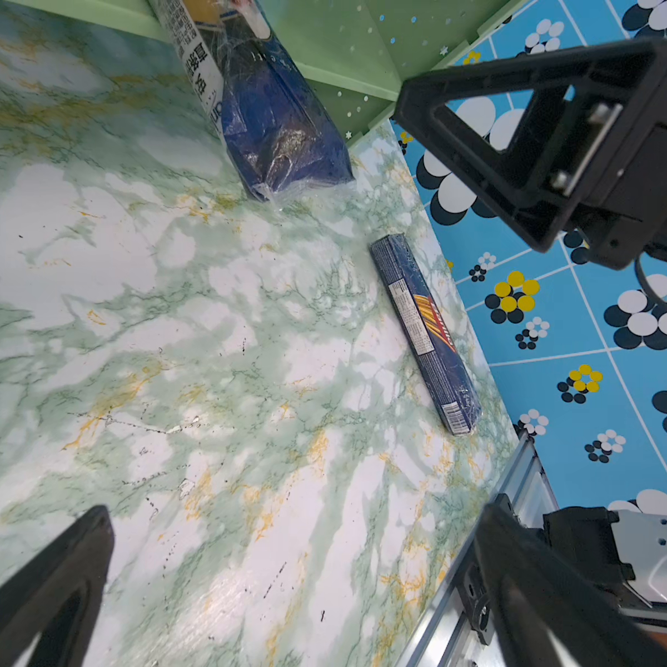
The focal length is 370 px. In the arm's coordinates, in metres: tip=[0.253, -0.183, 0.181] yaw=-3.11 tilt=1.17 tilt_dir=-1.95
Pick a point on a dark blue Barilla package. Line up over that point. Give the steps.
Dark blue Barilla package: pixel (426, 335)
Where the gripper would land: (77, 539)
Error right in the picture ≈ 0.362 m
Error up in the picture ≈ 0.226 m
Picture right, in the arm's axes = (cos(yaw), sin(yaw)) = (cos(-3.11), sin(-3.11)) = (-1.000, -0.032)
Picture up, in the arm's axes = (-sin(yaw), cos(yaw)) = (0.032, -1.000)
Move = error right × picture right + error up × picture up = 0.362 × (-1.000, -0.032) + 0.226 × (0.032, -1.000) = (-0.355, -0.238) m
New position = tip + move = (0.253, -0.183) + (-0.355, -0.238) = (-0.102, -0.421) m
Length of the move = √((-0.355)² + (-0.238)²) = 0.427 m
Already lined up (within 0.02 m)? 0.427 ≥ 0.02, so no
